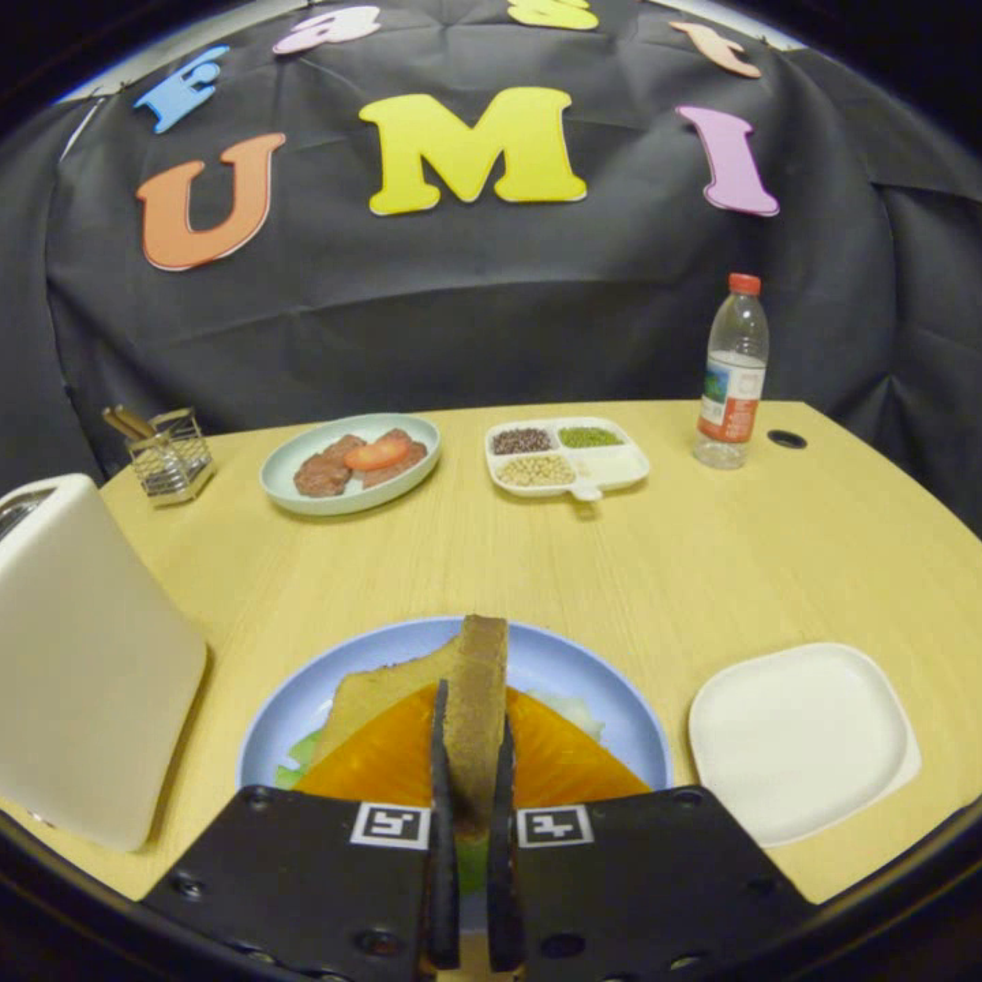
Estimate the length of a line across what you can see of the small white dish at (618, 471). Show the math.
Actual size ≈ 16.9 cm
Edges: (486, 459), (647, 459)
Size in pixels = 647 − 486 = 161 px
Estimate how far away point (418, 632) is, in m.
0.238
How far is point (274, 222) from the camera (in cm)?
52.9
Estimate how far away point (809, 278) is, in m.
0.565
